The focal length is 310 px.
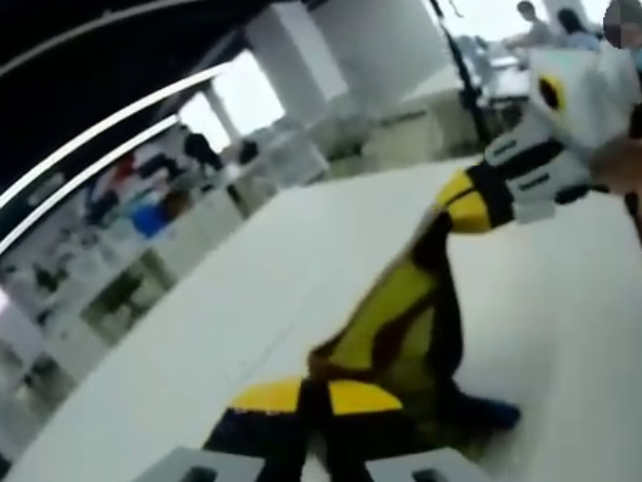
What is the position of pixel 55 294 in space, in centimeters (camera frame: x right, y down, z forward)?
(-462.1, 89.9, 377.5)

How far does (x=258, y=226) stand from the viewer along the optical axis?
1.072 metres

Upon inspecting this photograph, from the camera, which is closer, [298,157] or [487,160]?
[487,160]

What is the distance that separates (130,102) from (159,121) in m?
1.322

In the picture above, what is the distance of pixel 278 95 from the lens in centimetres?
438.5

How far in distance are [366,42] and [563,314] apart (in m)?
5.055

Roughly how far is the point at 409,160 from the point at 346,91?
1.993 m

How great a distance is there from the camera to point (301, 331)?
0.501 metres

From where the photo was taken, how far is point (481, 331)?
1.107ft

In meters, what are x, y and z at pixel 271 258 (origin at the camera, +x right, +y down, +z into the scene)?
(-0.130, 0.045, 0.799)

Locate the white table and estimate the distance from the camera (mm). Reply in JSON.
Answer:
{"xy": [258, 301], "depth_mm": 644}

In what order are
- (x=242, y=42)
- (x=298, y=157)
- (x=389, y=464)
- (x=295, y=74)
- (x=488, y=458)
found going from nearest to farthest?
(x=389, y=464), (x=488, y=458), (x=298, y=157), (x=295, y=74), (x=242, y=42)

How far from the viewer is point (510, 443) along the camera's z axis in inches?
8.05

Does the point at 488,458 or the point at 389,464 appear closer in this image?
the point at 389,464

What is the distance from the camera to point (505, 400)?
0.246m

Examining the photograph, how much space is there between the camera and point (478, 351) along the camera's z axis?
0.316 meters

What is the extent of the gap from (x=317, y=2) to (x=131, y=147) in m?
4.528

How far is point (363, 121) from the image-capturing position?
3.505m
